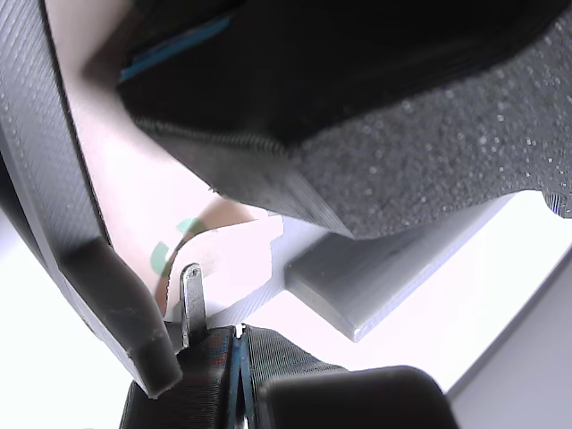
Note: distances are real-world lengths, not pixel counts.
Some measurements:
Let me check the distance from the spot at <217, 75> to the spot at <179, 175>. Round it.
Answer: around 4 cm
For the spot at <517, 398> and the spot at <17, 377>, which is farther from the camera?
Answer: the spot at <517, 398>
Distance of the spot at <217, 75> from the lens? Round it.
Answer: around 6 cm
Which is closer to the camera if you compare the spot at <242, 125> and the spot at <179, 175>?
Answer: the spot at <242, 125>
what is distance of the spot at <436, 162> to the camera
Round it.
Answer: around 7 cm
